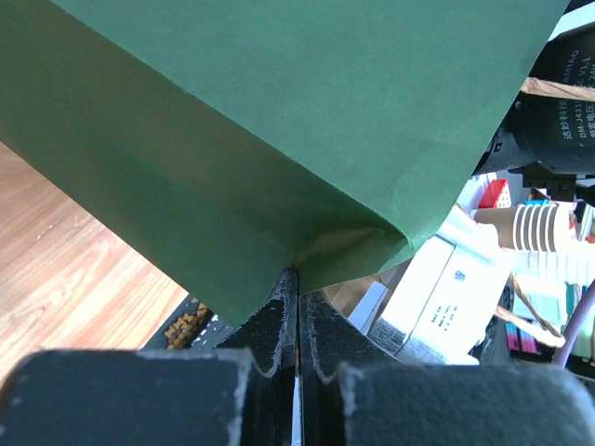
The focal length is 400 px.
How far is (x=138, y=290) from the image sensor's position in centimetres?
32.1

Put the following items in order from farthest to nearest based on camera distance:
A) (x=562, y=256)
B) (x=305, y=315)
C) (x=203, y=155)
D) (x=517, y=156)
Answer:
(x=562, y=256)
(x=517, y=156)
(x=203, y=155)
(x=305, y=315)

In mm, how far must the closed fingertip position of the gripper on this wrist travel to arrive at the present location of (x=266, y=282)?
12

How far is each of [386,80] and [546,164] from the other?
102 millimetres

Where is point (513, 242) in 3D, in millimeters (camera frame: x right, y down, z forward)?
(401, 35, 736)

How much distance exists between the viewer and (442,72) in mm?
112

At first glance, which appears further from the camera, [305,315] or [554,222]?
[554,222]

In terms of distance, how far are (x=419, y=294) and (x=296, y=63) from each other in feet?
0.24

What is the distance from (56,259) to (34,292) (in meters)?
0.03

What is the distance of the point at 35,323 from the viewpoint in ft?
0.89

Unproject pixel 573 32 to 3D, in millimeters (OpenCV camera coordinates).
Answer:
(99, -68, 142)

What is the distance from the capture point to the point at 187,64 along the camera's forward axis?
4.12 inches

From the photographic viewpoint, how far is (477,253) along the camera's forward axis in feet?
0.41

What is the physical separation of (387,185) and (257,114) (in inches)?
1.49

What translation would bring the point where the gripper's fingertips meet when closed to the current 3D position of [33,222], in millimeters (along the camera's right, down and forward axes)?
(-176, -19, 117)

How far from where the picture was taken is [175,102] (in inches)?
4.27

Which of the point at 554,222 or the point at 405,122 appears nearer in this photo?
the point at 405,122

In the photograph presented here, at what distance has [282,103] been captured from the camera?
10.5cm

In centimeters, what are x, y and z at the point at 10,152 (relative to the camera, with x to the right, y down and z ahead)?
(-18.2, -4.5, 25.5)

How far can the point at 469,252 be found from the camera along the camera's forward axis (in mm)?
126

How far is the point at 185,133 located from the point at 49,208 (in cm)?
20.9

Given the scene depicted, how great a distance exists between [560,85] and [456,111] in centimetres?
5.2

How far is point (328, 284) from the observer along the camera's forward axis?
0.11 meters

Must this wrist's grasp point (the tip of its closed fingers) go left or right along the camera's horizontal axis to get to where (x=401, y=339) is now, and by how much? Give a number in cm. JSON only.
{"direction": "right", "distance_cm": 3.0}

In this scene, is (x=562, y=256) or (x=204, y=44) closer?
(x=204, y=44)

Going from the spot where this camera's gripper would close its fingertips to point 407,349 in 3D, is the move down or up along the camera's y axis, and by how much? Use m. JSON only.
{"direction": "down", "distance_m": 0.018}

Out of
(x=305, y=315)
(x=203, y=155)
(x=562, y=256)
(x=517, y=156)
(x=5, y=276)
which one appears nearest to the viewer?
(x=305, y=315)
